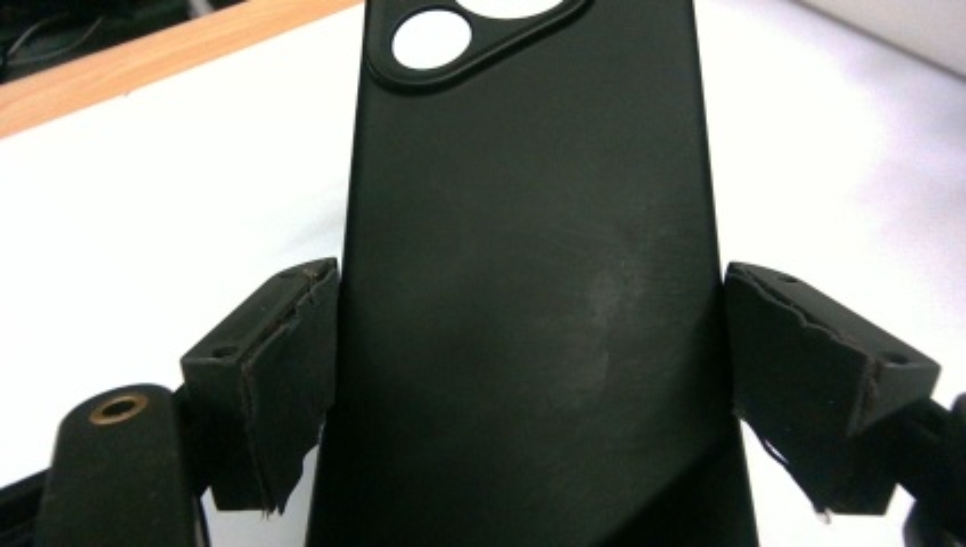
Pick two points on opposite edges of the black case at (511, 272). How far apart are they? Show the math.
Physical span ≈ 7.3 cm
Edge pixels: (345, 272), (718, 272)
Span in pixels = 718 - 345 = 373 px
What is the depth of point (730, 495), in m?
0.084
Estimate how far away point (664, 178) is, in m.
0.099
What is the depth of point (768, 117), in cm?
25.5
